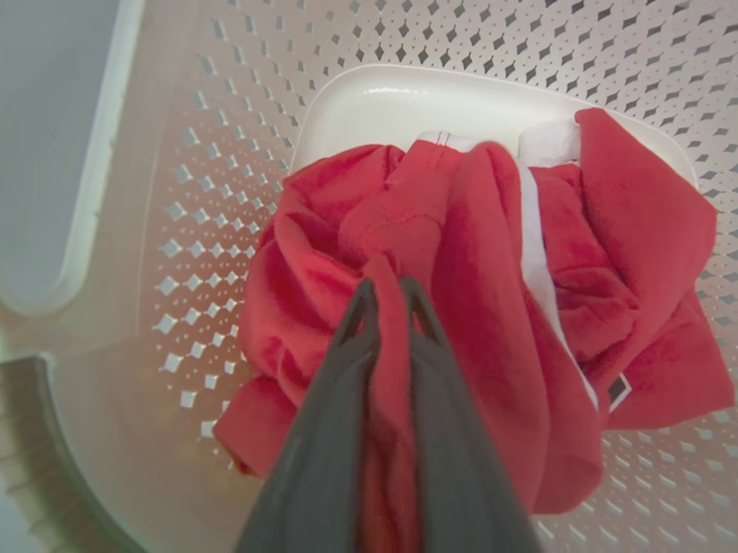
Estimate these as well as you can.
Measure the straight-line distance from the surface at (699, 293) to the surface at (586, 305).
Around 12.1 cm.
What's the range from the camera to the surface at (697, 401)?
Around 17.7 cm.
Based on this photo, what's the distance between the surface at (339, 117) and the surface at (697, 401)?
Around 26.0 cm.
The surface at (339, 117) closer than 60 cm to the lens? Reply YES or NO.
YES.
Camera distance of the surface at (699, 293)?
Around 21.9 cm.
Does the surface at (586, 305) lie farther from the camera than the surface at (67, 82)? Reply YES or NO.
NO.
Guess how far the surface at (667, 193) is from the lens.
Around 17.4 cm.
